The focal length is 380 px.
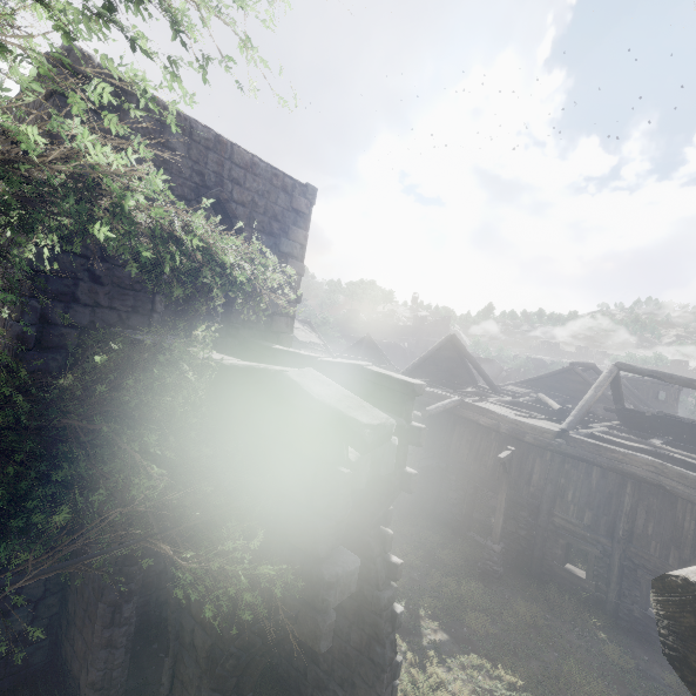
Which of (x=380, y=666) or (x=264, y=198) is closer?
(x=380, y=666)

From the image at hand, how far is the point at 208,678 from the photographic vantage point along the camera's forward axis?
444cm

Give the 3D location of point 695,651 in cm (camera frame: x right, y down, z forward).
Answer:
(134, 117, 146)

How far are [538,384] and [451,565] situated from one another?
845 inches

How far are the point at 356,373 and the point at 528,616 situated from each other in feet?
35.3

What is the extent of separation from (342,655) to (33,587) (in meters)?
5.70

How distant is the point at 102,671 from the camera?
20.0ft

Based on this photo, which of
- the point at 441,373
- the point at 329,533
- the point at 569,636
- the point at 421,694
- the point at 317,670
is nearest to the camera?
the point at 329,533

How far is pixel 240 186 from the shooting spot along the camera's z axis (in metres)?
8.82

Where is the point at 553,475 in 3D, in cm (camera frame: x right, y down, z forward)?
(789, 490, 1441)

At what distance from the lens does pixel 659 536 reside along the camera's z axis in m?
12.0

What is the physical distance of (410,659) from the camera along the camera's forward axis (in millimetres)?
9731

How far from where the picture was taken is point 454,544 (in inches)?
602

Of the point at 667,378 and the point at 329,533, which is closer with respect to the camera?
the point at 329,533

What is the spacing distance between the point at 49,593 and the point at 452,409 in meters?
15.3

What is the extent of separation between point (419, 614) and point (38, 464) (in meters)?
12.1

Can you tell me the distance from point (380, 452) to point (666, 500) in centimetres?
1261

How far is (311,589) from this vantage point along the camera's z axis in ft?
11.6

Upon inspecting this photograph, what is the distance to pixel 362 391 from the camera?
728cm

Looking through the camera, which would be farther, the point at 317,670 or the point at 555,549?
the point at 555,549

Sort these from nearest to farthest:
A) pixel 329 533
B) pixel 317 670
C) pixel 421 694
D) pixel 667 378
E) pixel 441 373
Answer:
pixel 329 533
pixel 317 670
pixel 421 694
pixel 667 378
pixel 441 373

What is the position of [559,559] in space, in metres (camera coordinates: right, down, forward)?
(7.80, 7.79, 13.94)

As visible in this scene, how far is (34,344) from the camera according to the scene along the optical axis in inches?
248
